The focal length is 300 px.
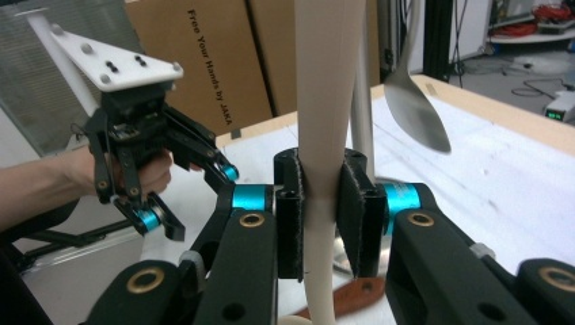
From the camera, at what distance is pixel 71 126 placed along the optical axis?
8.045ft

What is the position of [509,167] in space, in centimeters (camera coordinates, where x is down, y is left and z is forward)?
(0.7, -25.7, 34.1)

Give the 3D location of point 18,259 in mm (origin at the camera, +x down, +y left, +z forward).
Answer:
(442, 1214, 1322)

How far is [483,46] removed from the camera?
2.196 meters

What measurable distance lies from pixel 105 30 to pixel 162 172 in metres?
2.488

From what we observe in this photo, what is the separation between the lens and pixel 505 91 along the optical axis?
182.9 cm

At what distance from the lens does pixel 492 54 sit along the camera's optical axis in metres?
2.335

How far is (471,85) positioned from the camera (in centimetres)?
198.5

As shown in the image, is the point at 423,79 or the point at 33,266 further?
the point at 33,266

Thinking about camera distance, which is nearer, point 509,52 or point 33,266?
point 33,266

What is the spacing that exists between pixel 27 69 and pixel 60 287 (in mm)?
1839

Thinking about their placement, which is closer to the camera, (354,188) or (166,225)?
(354,188)

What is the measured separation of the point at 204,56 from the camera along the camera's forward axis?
1732 mm

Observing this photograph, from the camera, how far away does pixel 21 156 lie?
8.030ft

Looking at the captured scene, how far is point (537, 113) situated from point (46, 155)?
3513 mm

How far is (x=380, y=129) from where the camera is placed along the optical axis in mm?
475

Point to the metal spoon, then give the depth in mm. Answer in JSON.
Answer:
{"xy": [417, 113], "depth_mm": 266}

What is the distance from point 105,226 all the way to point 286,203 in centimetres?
165.4

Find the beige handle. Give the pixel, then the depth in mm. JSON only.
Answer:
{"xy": [319, 203], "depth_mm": 96}
